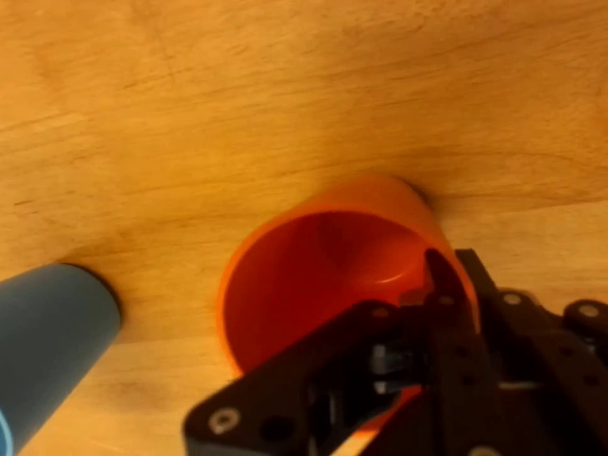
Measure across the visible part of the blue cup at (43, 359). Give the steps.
Real size ≈ 7.8 cm
Edges: (43, 266), (43, 423)
Apparent size = 423 − 266 = 157 px
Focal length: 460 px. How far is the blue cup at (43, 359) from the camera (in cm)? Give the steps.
Depth = focal length × real size ÷ apparent size = 460 × 7.8 ÷ 157 = 22.9 cm
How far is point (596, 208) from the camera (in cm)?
19.1
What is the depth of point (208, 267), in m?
0.24
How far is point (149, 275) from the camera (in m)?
0.25
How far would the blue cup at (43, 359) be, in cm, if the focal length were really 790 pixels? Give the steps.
Depth = focal length × real size ÷ apparent size = 790 × 7.8 ÷ 157 = 39.2 cm
